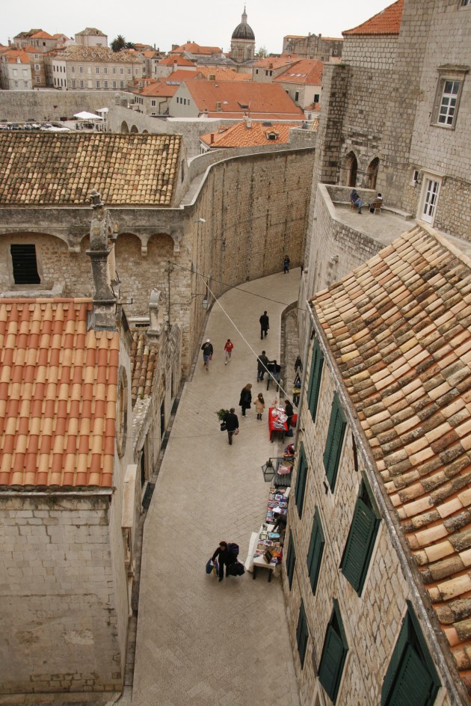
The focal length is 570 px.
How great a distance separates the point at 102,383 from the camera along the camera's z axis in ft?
24.0

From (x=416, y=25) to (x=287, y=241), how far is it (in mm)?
15448

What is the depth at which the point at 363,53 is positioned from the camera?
17984 millimetres

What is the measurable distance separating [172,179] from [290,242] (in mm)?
14504

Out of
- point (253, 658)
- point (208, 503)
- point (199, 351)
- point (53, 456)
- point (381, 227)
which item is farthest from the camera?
point (199, 351)

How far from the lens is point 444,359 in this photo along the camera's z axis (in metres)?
5.78

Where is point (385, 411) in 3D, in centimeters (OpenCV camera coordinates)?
(154, 60, 583)

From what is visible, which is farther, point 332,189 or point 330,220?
point 332,189

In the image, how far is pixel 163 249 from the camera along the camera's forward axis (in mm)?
17406

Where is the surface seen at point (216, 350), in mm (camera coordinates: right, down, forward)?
(-708, -97, 21047)

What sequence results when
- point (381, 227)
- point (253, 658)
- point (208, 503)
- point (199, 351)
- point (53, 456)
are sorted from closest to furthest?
point (53, 456), point (253, 658), point (208, 503), point (381, 227), point (199, 351)

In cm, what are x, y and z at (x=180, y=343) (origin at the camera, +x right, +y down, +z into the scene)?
(-177, -30, 1820)

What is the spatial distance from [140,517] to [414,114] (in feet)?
43.9

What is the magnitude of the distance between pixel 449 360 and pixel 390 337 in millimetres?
1102

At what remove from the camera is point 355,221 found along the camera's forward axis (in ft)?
52.1

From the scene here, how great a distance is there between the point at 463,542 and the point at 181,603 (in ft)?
23.9

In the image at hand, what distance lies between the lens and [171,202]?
17062 mm

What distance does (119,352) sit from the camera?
7613mm

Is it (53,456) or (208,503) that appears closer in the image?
(53,456)

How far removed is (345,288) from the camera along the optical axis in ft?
27.8

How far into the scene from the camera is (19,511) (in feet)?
23.0

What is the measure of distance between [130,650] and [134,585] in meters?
1.33

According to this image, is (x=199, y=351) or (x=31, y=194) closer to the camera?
(x=31, y=194)
